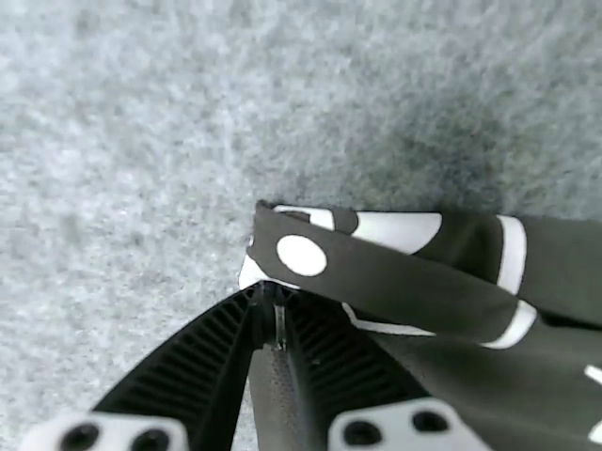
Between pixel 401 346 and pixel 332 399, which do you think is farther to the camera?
pixel 401 346

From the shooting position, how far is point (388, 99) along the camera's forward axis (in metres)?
0.091

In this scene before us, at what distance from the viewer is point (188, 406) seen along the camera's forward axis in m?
0.080

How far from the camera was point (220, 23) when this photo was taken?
0.083 metres

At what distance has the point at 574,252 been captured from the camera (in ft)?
0.357

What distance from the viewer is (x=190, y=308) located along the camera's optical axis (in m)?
0.125

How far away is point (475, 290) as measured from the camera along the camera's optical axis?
11.3cm

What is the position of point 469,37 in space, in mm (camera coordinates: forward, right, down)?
(85, 36, -36)

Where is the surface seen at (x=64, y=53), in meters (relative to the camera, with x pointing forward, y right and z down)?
(0.086, -0.045, -0.034)

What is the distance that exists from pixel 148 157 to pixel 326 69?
44 mm

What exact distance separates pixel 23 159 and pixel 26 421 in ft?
0.341

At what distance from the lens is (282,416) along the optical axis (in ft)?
0.472

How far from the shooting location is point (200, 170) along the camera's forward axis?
0.326 ft

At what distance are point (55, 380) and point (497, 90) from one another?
0.498ft

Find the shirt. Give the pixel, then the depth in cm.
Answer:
(423, 283), 11.1 cm

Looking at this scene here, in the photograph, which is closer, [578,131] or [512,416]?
[578,131]

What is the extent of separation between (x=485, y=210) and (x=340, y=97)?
0.047 m

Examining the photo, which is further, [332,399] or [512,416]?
[512,416]
